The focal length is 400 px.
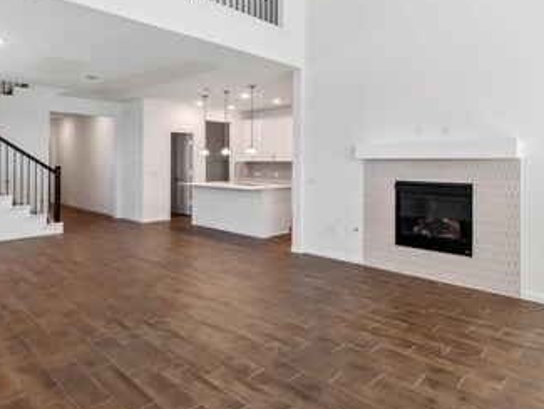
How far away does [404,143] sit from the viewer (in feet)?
14.7

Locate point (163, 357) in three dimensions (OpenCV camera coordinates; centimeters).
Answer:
(-69, 98, 281)

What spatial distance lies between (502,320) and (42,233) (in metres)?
7.10

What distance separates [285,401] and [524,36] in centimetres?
375

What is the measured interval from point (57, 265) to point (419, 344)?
4.36 m

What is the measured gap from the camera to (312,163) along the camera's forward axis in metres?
5.63

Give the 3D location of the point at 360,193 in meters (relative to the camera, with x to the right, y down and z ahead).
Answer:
(1.19, -0.17, 5.13)

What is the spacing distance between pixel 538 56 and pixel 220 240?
16.7 ft

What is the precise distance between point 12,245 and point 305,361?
562 cm

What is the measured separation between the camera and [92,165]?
10672mm

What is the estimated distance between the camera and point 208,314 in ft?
11.6

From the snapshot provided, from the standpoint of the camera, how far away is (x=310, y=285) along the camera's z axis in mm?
4281

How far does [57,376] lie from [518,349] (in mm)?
2995

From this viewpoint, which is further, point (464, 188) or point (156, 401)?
point (464, 188)

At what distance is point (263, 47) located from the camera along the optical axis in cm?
491

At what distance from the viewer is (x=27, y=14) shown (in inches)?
142

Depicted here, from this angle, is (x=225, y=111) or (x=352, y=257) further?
(x=225, y=111)

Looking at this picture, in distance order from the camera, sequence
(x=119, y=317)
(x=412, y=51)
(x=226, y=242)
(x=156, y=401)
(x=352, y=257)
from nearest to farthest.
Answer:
(x=156, y=401) < (x=119, y=317) < (x=412, y=51) < (x=352, y=257) < (x=226, y=242)

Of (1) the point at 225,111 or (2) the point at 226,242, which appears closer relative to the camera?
(2) the point at 226,242

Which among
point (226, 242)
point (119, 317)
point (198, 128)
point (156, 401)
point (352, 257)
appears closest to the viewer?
point (156, 401)

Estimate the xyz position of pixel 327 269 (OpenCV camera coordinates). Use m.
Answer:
(0.71, 0.75, 4.94)

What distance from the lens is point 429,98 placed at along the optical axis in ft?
14.1

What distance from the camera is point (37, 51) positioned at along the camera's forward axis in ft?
16.0
